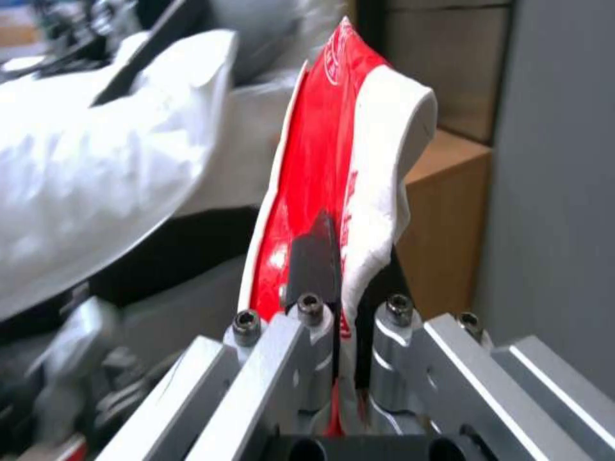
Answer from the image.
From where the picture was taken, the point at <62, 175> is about 60 centimetres away.
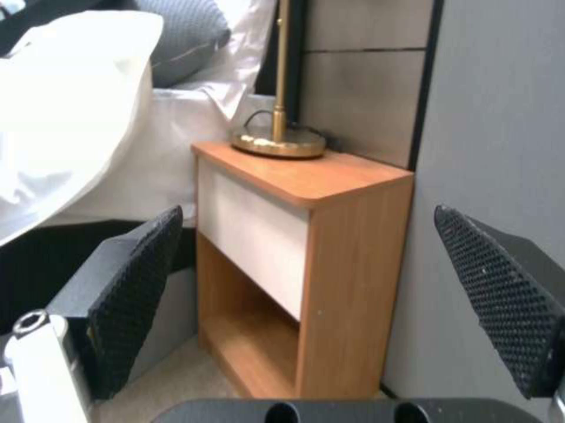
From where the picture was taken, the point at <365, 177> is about 54 centimetres away.
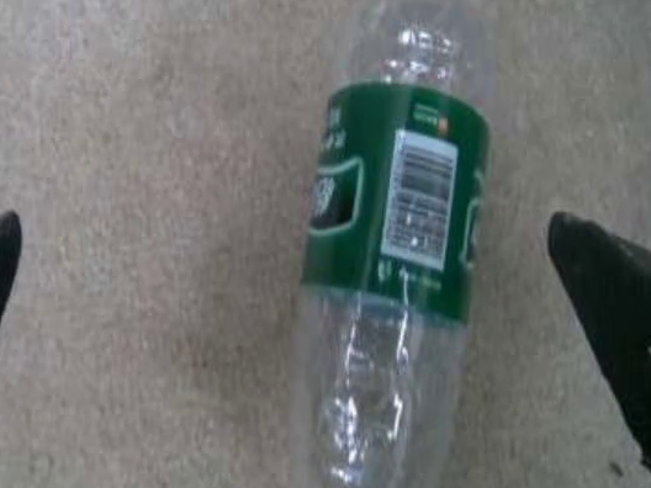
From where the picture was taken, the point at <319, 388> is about 20 centimetres away.
